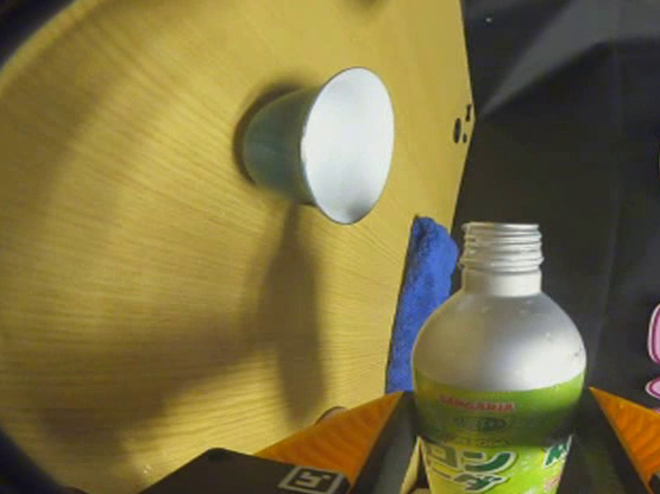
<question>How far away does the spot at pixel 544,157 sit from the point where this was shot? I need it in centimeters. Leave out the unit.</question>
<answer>50.1</answer>
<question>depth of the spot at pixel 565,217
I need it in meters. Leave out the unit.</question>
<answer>0.492</answer>
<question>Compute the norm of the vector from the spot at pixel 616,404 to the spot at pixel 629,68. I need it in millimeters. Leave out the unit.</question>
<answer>618</answer>
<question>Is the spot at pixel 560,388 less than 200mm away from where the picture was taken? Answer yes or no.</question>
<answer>Yes.</answer>
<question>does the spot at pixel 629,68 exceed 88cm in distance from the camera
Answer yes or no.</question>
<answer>No.</answer>
